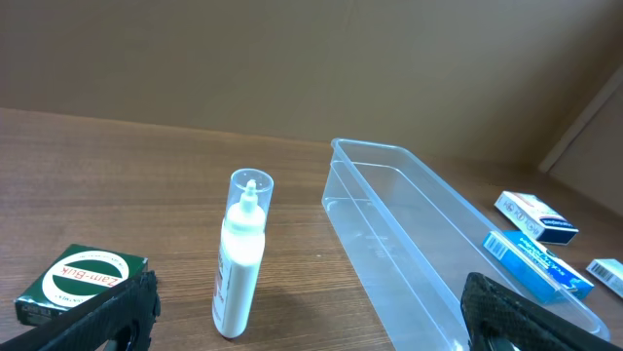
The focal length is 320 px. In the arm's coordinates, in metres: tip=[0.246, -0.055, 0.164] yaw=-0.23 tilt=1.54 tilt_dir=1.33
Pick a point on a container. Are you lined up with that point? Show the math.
Container: at (401, 249)
Spot straight below the gripper: below the picture
Error right in the picture ~ 0.108 m
Error up in the picture ~ 0.154 m
Picture right, in the arm's axes = (cos(yaw), sin(yaw)) = (cos(-0.23), sin(-0.23)) = (0.974, -0.228)
Picture up, in the arm's axes = (-sin(yaw), cos(yaw)) = (0.228, 0.974)
Move = error right * picture right + error up * picture up = 0.108 * (0.974, -0.228) + 0.154 * (0.228, 0.974) = (0.140, 0.125) m
New position = tip + move = (0.246, -0.055) + (0.140, 0.125) = (0.386, 0.070) m
Length of the move = sqrt(0.140**2 + 0.125**2) = 0.188 m
Lined up (within 0.02 m)? 0.188 >= 0.02, so no
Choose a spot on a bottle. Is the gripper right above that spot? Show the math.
Bottle: at (240, 250)
Spot straight below the gripper: below the picture
Error right in the picture ~ -0.029 m
Error up in the picture ~ 0.097 m
Picture right, in the arm's axes = (cos(yaw), sin(yaw)) = (cos(-0.23), sin(-0.23)) = (0.974, -0.228)
Picture up, in the arm's axes = (-sin(yaw), cos(yaw)) = (0.228, 0.974)
Move = error right * picture right + error up * picture up = -0.029 * (0.974, -0.228) + 0.097 * (0.228, 0.974) = (-0.006, 0.101) m
New position = tip + move = (0.246, -0.055) + (-0.006, 0.101) = (0.240, 0.046) m
Length of the move = sqrt((-0.006)**2 + 0.101**2) = 0.101 m
Lined up (within 0.02 m)? 0.101 >= 0.02, so no
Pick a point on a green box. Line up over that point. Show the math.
Green box: at (88, 269)
Spot straight below the gripper: below the picture
Error right in the picture ~ -0.148 m
Error up in the picture ~ 0.117 m
Picture right, in the arm's axes = (cos(yaw), sin(yaw)) = (cos(-0.23), sin(-0.23)) = (0.974, -0.228)
Picture up, in the arm's axes = (-sin(yaw), cos(yaw)) = (0.228, 0.974)
Move = error right * picture right + error up * picture up = -0.148 * (0.974, -0.228) + 0.117 * (0.228, 0.974) = (-0.117, 0.148) m
New position = tip + move = (0.246, -0.055) + (-0.117, 0.148) = (0.129, 0.093) m
Length of the move = sqrt((-0.117)**2 + 0.148**2) = 0.189 m
Lined up before the move (within 0.02 m)? 0.189 >= 0.02, so no
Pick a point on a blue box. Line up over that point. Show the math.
Blue box: at (539, 269)
Spot straight below the gripper: below the picture
Error right in the picture ~ 0.241 m
Error up in the picture ~ 0.150 m
Picture right, in the arm's axes = (cos(yaw), sin(yaw)) = (cos(-0.23), sin(-0.23)) = (0.974, -0.228)
Picture up, in the arm's axes = (-sin(yaw), cos(yaw)) = (0.228, 0.974)
Move = error right * picture right + error up * picture up = 0.241 * (0.974, -0.228) + 0.150 * (0.228, 0.974) = (0.269, 0.091) m
New position = tip + move = (0.246, -0.055) + (0.269, 0.091) = (0.515, 0.036) m
Length of the move = sqrt(0.269**2 + 0.091**2) = 0.284 m
Lined up before the move (within 0.02 m)? 0.284 >= 0.02, so no
